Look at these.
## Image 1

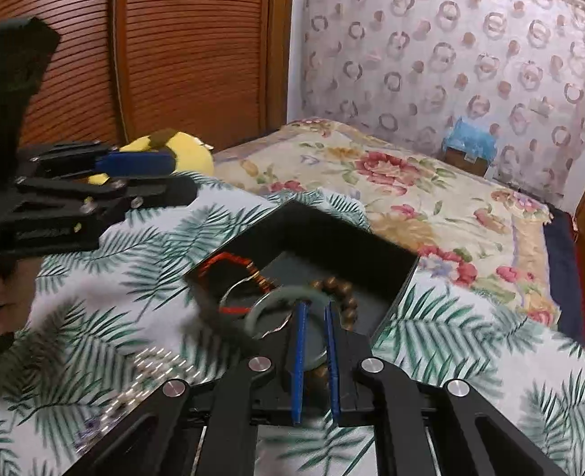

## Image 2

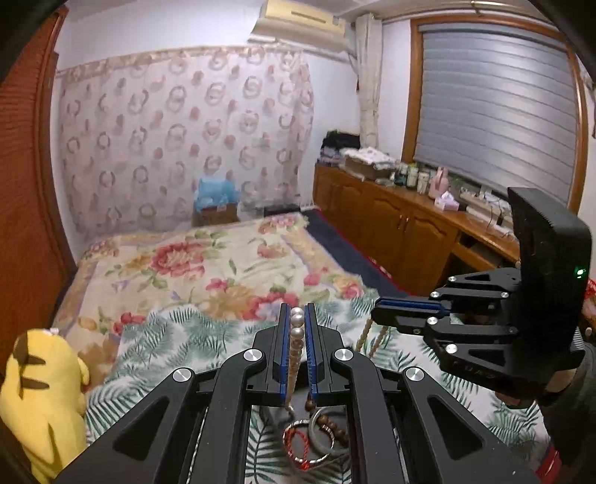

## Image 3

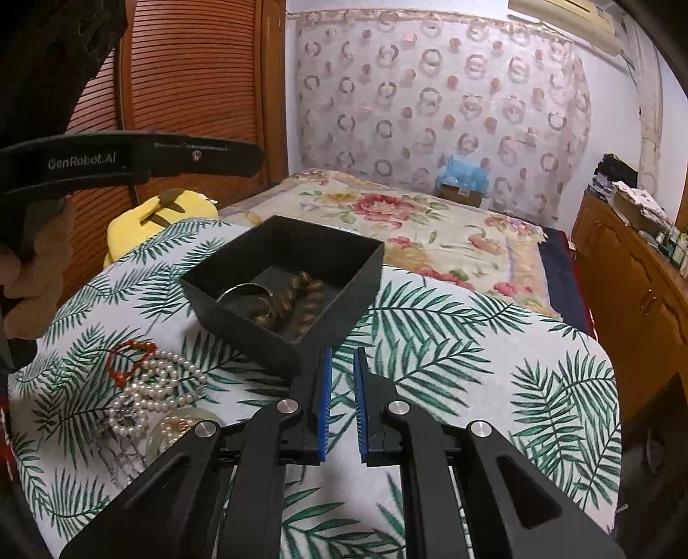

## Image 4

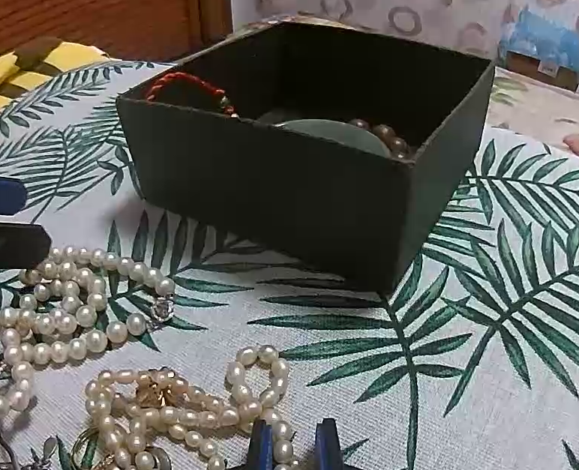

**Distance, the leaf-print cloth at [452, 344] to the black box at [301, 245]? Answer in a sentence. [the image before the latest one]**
Measured in 3D, the distance from the leaf-print cloth at [452, 344] to the black box at [301, 245] is 17.3 cm.

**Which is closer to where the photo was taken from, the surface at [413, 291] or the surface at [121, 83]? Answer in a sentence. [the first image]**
Between the surface at [121, 83] and the surface at [413, 291], the nearer to the camera turns out to be the surface at [413, 291].

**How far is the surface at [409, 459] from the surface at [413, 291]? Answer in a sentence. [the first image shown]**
The real-world distance between the surface at [409, 459] and the surface at [413, 291] is approximately 21.7 cm.

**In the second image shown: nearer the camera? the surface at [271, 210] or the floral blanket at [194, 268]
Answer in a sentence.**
From the camera's viewpoint, the closer of the surface at [271, 210] and the floral blanket at [194, 268] is the floral blanket at [194, 268].

